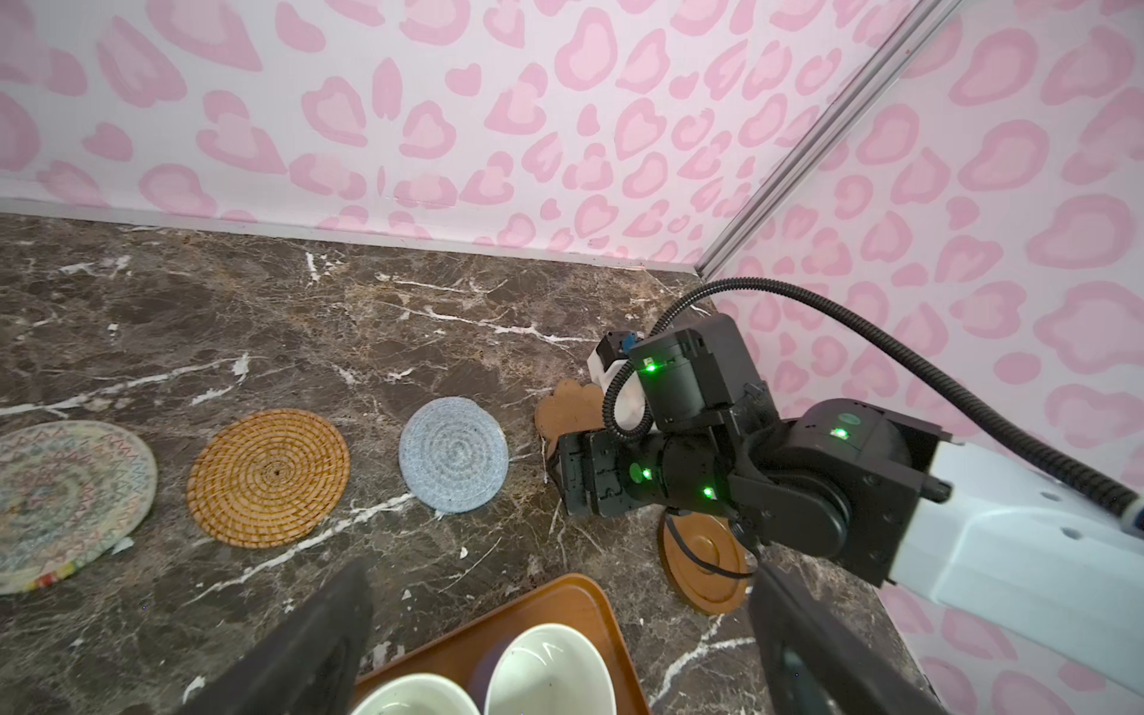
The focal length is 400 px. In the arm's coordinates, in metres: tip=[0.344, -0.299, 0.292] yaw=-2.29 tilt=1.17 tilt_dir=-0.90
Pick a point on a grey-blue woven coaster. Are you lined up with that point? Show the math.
Grey-blue woven coaster: pixel (454, 448)
Where the gripper would land, going straight down: (402, 662)
Error right in the image ~ 0.013 m
Error up in the image ~ 0.159 m
Image right, in the arm's axes = (cos(yaw), sin(yaw)) = (cos(-2.29), sin(-2.29)) = (-0.659, -0.752)
Image up, in the arm's axes = (-sin(yaw), cos(yaw)) = (0.752, -0.659)
Move = error right * image right + error up * image up = 0.013 * (-0.659, -0.752) + 0.159 * (0.752, -0.659) = (0.111, -0.115) m
Goal = tip + move = (0.344, -0.299) + (0.111, -0.115) = (0.455, -0.414) m
Distance to move = sqrt(0.111**2 + (-0.115)**2) = 0.160 m
Lined up (within 0.02 m)? 0.160 >= 0.02, so no
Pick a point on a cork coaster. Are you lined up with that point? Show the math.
Cork coaster: pixel (268, 480)
Where the gripper would land, going straight down: (402, 662)
Error right in the image ~ -0.125 m
Error up in the image ~ 0.110 m
Image right, in the arm's axes = (cos(yaw), sin(yaw)) = (cos(-2.29), sin(-2.29)) = (-0.659, -0.752)
Image up, in the arm's axes = (-sin(yaw), cos(yaw)) = (0.752, -0.659)
Move = error right * image right + error up * image up = -0.125 * (-0.659, -0.752) + 0.110 * (0.752, -0.659) = (0.165, 0.022) m
Goal = tip + move = (0.344, -0.299) + (0.165, 0.022) = (0.509, -0.277) m
Distance to move = sqrt(0.165**2 + 0.022**2) = 0.166 m
Lined up (within 0.02 m)? 0.166 >= 0.02, so no
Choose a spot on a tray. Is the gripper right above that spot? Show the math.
Tray: pixel (569, 602)
Where the gripper would land, going straight down: (402, 662)
Error right in the image ~ 0.136 m
Error up in the image ~ 0.043 m
Image right, in the arm's axes = (cos(yaw), sin(yaw)) = (cos(-2.29), sin(-2.29)) = (-0.659, -0.752)
Image up, in the arm's axes = (-sin(yaw), cos(yaw)) = (0.752, -0.659)
Move = error right * image right + error up * image up = 0.136 * (-0.659, -0.752) + 0.043 * (0.752, -0.659) = (-0.057, -0.131) m
Goal = tip + move = (0.344, -0.299) + (-0.057, -0.131) = (0.287, -0.430) m
Distance to move = sqrt((-0.057)**2 + (-0.131)**2) = 0.143 m
Lined up (within 0.02 m)? 0.143 >= 0.02, so no
